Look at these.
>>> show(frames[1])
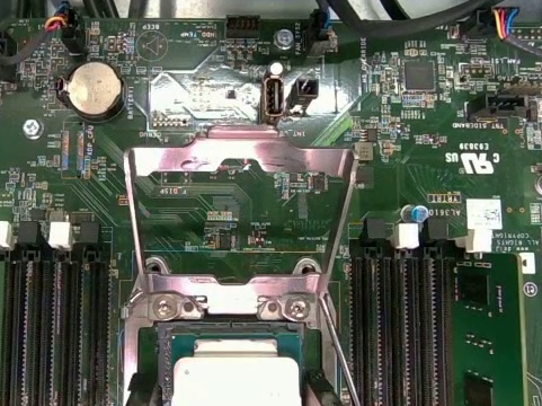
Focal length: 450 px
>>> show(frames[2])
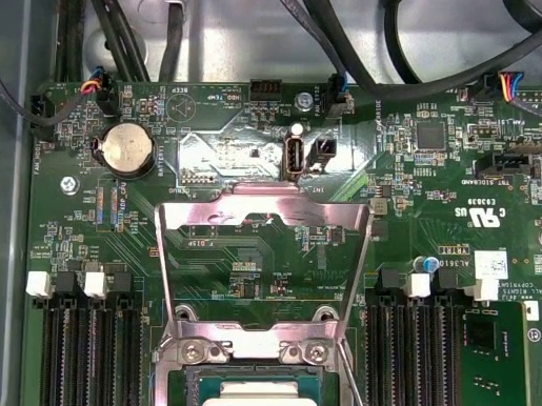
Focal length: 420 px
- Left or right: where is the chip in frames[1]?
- Right.
